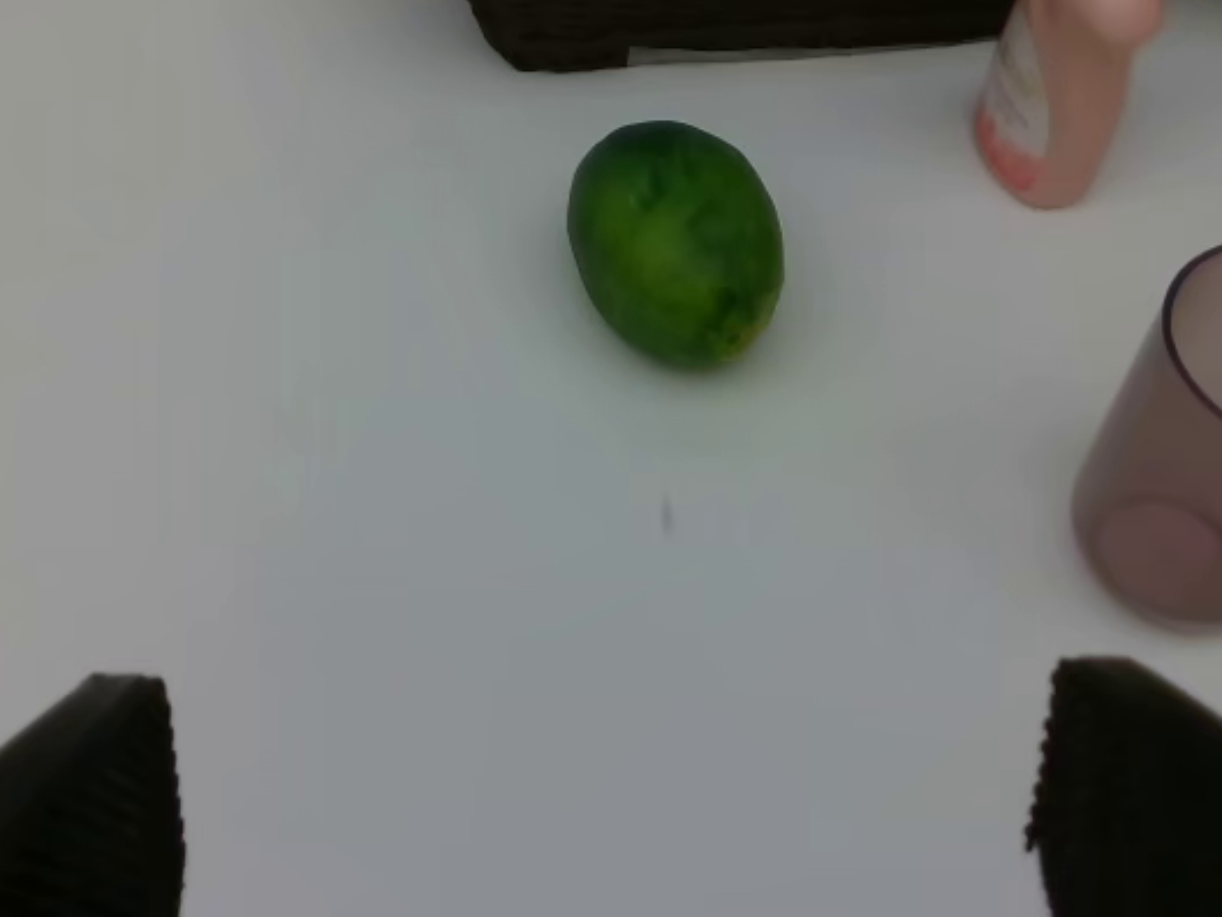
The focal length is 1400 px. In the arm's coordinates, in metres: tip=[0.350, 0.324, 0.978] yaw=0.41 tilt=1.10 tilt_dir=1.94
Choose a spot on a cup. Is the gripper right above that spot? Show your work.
Cup: pixel (1200, 445)
Going straight down, the gripper lands: below the image
Gap right in the image: about 0.160 m
Gap up in the image: about 0.145 m
Image right, in the arm's axes = (cos(yaw), sin(yaw)) = (cos(0.41), sin(0.41)) = (0.917, 0.399)
Image up, in the arm's axes = (-sin(yaw), cos(yaw)) = (-0.399, 0.917)
Move = gap right * image right + gap up * image up = 0.160 * (0.917, 0.399) + 0.145 * (-0.399, 0.917) = (0.089, 0.197) m
Goal = tip + move = (0.350, 0.324) + (0.089, 0.197) = (0.439, 0.521) m
Length of the move = sqrt(0.089^2 + 0.197^2) = 0.216 m
Lined up (within 0.02 m)? 0.216 >= 0.02, so no
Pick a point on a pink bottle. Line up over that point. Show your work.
Pink bottle: pixel (1065, 40)
Going straight down, the gripper lands: below the image
Gap right in the image: about 0.166 m
Gap up in the image: about 0.303 m
Image right, in the arm's axes = (cos(yaw), sin(yaw)) = (cos(0.41), sin(0.41)) = (0.917, 0.399)
Image up, in the arm's axes = (-sin(yaw), cos(yaw)) = (-0.399, 0.917)
Move = gap right * image right + gap up * image up = 0.166 * (0.917, 0.399) + 0.303 * (-0.399, 0.917) = (0.031, 0.344) m
Goal = tip + move = (0.350, 0.324) + (0.031, 0.344) = (0.381, 0.668) m
Length of the move = sqrt(0.031^2 + 0.344^2) = 0.345 m
Lined up before the move (within 0.02 m)? 0.345 >= 0.02, so no
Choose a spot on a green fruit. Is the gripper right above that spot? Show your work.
Green fruit: pixel (676, 241)
Going straight down, the gripper lands: below the image
Gap right in the image: about 0.046 m
Gap up in the image: about 0.243 m
Image right, in the arm's axes = (cos(yaw), sin(yaw)) = (cos(0.41), sin(0.41)) = (0.917, 0.399)
Image up, in the arm's axes = (-sin(yaw), cos(yaw)) = (-0.399, 0.917)
Move = gap right * image right + gap up * image up = 0.046 * (0.917, 0.399) + 0.243 * (-0.399, 0.917) = (-0.055, 0.241) m
Goal = tip + move = (0.350, 0.324) + (-0.055, 0.241) = (0.295, 0.565) m
Length of the move = sqrt((-0.055)^2 + 0.241^2) = 0.247 m
Lined up (within 0.02 m)? 0.247 >= 0.02, so no
